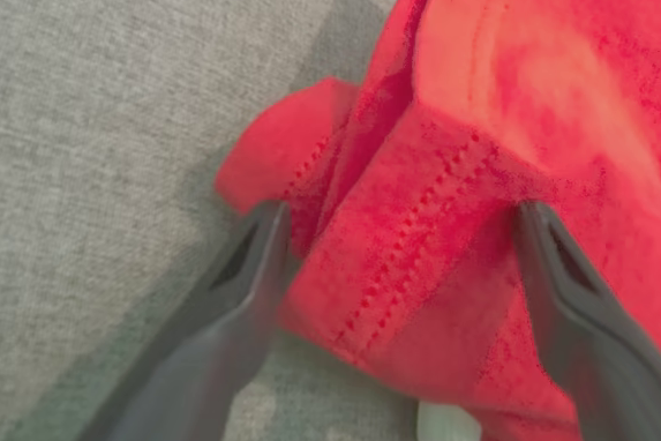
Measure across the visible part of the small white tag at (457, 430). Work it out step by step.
Actual size ≈ 1.5 cm
Edges: (416, 424), (481, 435)
Size in the image = √((481 − 416)² + (435 − 424)²) = 66 px
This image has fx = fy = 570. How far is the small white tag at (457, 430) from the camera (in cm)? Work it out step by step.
Depth = focal length × actual size ÷ size in the image = 570 × 1.5 ÷ 66 = 13.0 cm
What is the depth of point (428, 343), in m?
0.113
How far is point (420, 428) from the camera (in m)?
0.132
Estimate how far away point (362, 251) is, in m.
0.107
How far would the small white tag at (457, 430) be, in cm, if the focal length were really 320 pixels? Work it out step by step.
Depth = focal length × actual size ÷ size in the image = 320 × 1.5 ÷ 66 = 7.3 cm
